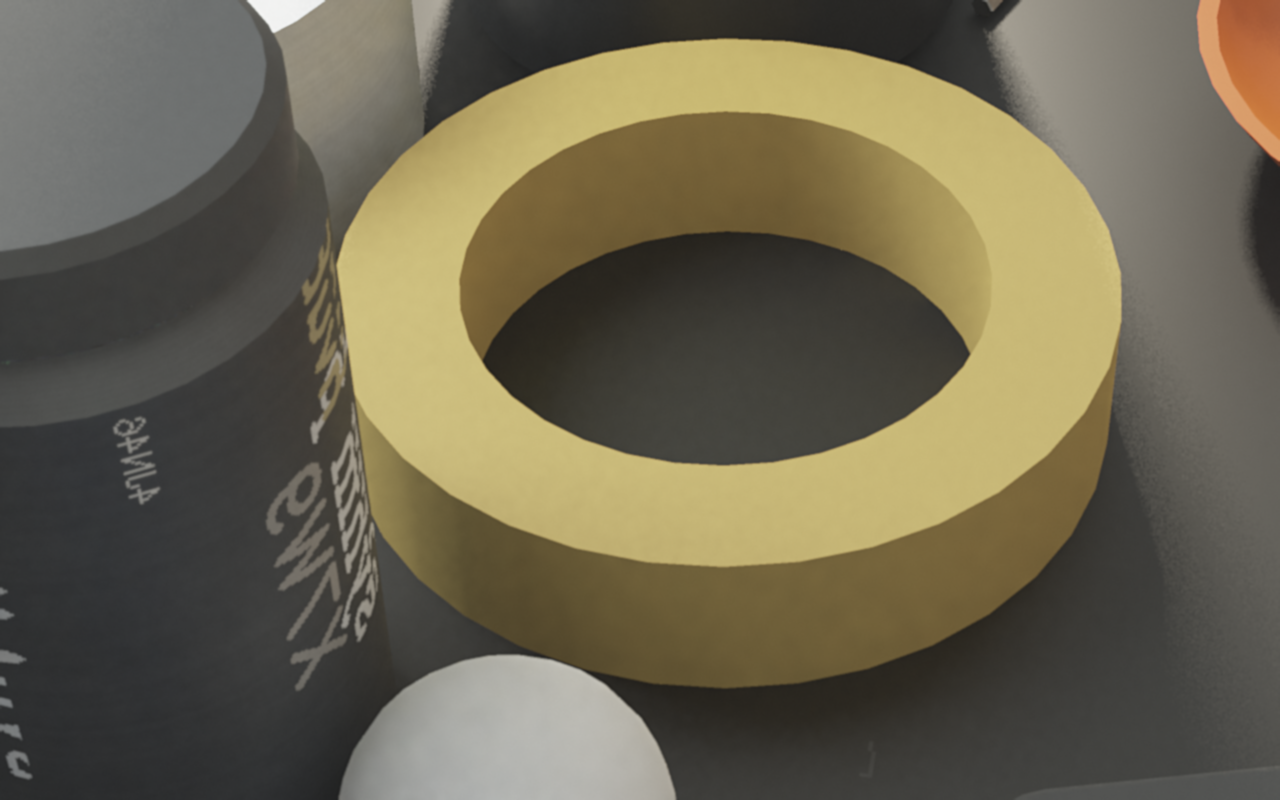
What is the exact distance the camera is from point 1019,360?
0.391 m

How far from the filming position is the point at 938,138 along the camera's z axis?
0.427 meters

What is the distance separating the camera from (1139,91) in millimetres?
472

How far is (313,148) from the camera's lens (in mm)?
429

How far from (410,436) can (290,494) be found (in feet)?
0.213

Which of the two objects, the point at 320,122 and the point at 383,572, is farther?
the point at 320,122

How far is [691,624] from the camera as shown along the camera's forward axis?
37.4 centimetres

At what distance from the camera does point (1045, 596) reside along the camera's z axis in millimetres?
392

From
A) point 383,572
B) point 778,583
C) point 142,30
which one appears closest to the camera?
point 142,30

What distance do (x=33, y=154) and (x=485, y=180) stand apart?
135 millimetres

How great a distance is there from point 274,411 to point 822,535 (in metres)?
0.088

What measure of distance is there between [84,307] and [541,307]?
156 mm

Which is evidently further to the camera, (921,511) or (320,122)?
(320,122)

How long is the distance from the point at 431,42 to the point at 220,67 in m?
0.186

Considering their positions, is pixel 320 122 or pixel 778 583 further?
pixel 320 122

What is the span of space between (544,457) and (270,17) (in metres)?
0.082

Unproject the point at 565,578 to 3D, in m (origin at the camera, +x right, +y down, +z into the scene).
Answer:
(-0.010, 0.023, 0.374)

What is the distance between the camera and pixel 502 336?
0.434 metres

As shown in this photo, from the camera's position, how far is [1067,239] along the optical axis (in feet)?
1.343

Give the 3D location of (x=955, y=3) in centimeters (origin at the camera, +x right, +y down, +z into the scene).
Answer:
(5.4, -6.8, 49.1)

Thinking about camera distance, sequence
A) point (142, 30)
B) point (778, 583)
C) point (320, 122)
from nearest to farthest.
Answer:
point (142, 30)
point (778, 583)
point (320, 122)

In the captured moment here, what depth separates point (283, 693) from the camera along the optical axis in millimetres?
337

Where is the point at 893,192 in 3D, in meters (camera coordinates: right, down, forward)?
(0.038, -0.031, 0.431)
